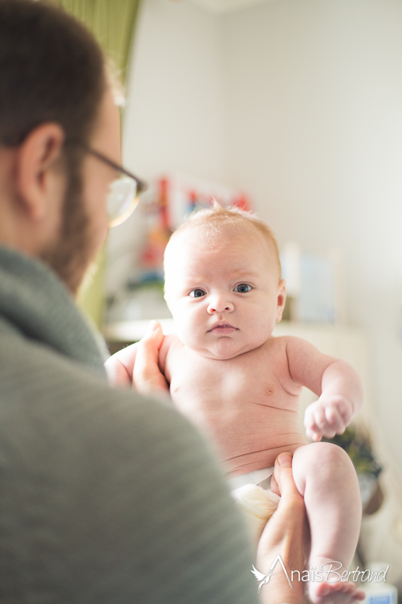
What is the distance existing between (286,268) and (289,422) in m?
1.01

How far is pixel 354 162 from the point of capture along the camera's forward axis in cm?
157

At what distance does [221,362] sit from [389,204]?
996 mm

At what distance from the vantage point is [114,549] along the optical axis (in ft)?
0.84

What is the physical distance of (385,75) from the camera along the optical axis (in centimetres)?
89

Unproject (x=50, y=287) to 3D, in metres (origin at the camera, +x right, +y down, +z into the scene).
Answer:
(-0.11, -0.01, 0.34)

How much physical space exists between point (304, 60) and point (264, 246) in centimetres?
103

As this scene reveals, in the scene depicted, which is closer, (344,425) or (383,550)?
(344,425)

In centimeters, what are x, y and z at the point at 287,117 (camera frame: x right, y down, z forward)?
(28, -60, 156)

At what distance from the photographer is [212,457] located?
11.7 inches

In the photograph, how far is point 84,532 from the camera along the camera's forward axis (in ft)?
0.83

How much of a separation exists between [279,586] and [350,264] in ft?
5.36

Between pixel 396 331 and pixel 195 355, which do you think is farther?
pixel 396 331

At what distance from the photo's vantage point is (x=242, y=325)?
518 mm

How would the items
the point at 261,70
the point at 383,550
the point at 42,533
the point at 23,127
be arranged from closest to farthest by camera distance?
the point at 42,533
the point at 23,127
the point at 383,550
the point at 261,70

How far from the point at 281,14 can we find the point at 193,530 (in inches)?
59.4

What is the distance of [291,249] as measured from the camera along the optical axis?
1.60 m

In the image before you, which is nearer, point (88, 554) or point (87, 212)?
point (88, 554)

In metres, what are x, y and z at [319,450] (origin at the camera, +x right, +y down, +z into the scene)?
(0.11, 0.14, 0.45)

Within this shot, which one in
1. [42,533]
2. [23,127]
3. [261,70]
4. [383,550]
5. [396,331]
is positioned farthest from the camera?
[396,331]

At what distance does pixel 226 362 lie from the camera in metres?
0.54

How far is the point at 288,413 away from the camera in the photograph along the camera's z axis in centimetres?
53

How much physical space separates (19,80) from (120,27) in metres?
1.33
